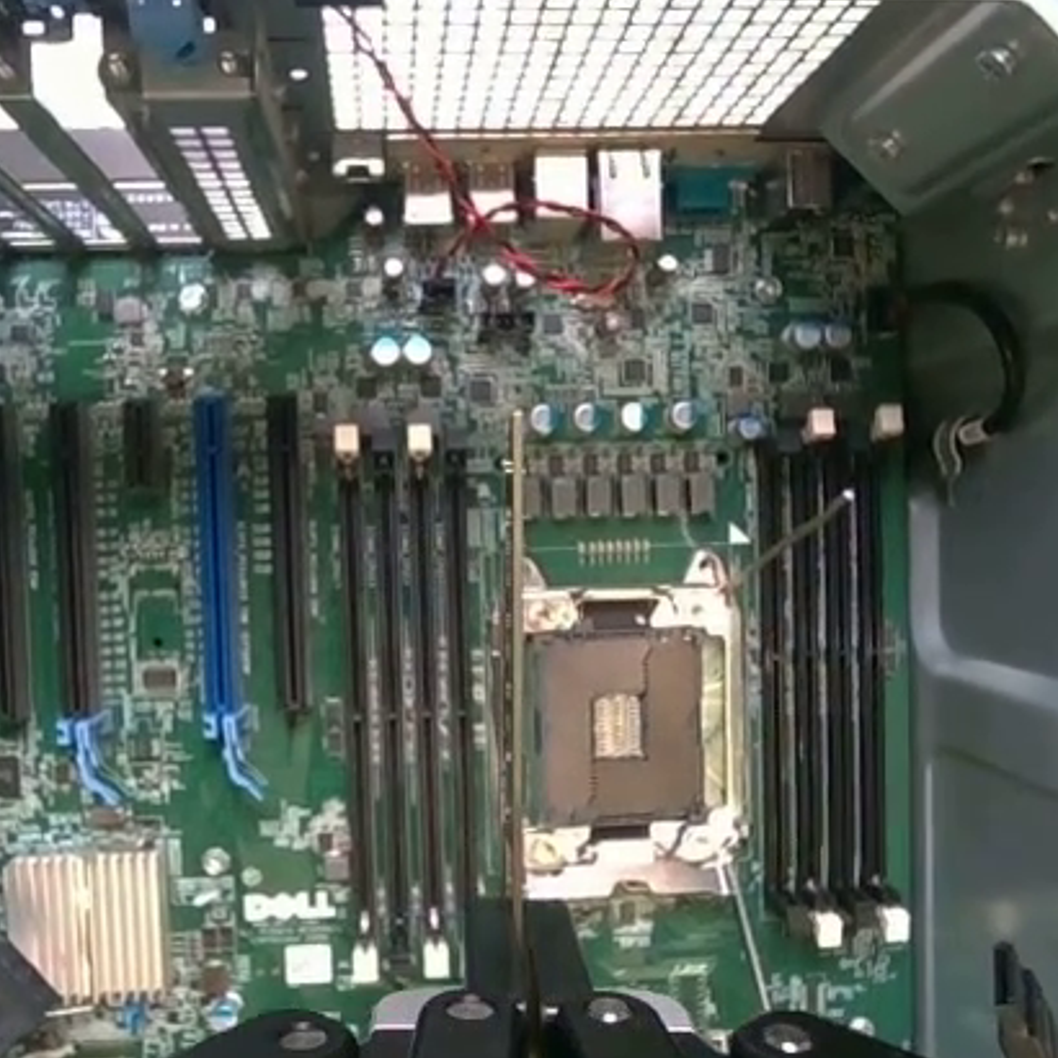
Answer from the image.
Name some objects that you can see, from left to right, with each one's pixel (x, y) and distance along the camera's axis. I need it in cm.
- black memory slot: [70, 434], 29.1 cm
- black memory slot: [143, 463], 29.1 cm
- blue expansion slot: [225, 710], 28.9 cm
- black memory slot: [282, 411], 29.2 cm
- black memory slot: [349, 489], 29.7 cm
- black memory slot: [421, 491], 29.8 cm
- black memory slot: [455, 463], 29.4 cm
- red wire: [476, 225], 29.1 cm
- black memory slot: [778, 806], 30.8 cm
- black memory slot: [801, 473], 30.3 cm
- black memory slot: [845, 814], 30.9 cm
- black memory slot: [868, 589], 30.8 cm

